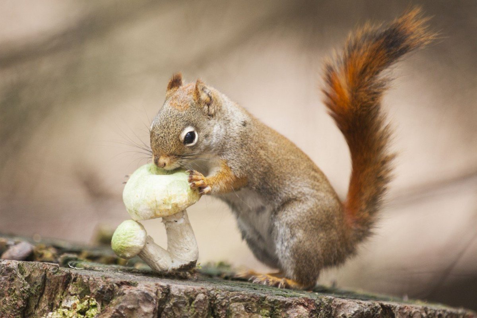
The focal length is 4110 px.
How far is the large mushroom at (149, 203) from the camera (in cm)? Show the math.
Opposite edges: (153, 164), (153, 270)
Actual size ≈ 6.7 cm
Size in the image = 270 - 164 = 106 px
Distance from the camera = focal length × actual size / size in the image = 4110 × 6.7 / 106 = 259.8 cm
